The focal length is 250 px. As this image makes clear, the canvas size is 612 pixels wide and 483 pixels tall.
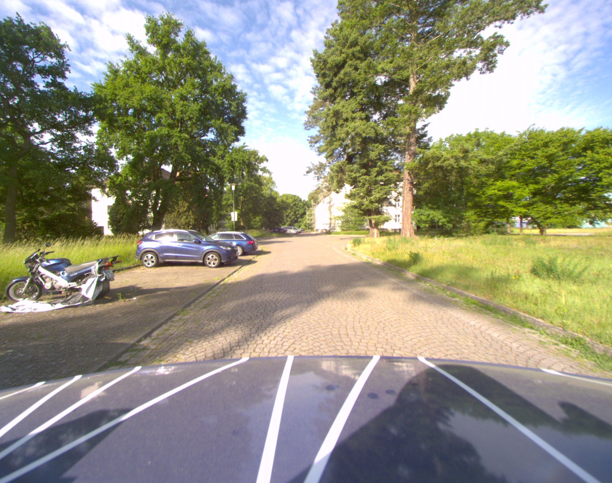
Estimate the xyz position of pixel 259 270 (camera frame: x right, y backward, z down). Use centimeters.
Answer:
(-196, -1045, 118)

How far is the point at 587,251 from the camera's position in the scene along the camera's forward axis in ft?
39.8

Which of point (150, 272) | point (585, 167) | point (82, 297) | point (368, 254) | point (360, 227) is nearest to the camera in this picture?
point (82, 297)

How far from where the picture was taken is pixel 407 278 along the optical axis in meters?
8.86

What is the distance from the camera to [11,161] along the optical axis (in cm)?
1585

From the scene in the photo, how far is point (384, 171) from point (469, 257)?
13.8 meters

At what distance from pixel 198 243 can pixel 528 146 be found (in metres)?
31.1

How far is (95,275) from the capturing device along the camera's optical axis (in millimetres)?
5042

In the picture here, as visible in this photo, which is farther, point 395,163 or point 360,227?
point 360,227

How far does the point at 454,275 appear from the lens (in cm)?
735

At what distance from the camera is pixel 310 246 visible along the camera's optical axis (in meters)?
21.7

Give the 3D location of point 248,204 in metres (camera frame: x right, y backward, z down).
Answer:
(-14.71, -63.46, -9.39)

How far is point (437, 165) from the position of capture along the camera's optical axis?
1639 centimetres

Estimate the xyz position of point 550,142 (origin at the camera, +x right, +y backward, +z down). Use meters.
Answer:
(22.76, -24.83, -9.29)

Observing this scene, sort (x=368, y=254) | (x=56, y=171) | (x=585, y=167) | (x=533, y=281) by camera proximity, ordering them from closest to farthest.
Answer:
(x=533, y=281) < (x=368, y=254) < (x=56, y=171) < (x=585, y=167)

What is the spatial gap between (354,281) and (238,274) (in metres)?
4.49

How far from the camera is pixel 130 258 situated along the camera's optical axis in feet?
35.8

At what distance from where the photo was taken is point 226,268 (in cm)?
1116

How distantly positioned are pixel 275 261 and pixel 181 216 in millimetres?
40392

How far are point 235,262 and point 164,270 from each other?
290cm

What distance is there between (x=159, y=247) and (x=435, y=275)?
33.5ft

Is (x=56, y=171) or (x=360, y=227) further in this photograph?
(x=360, y=227)

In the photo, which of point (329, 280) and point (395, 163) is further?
point (395, 163)
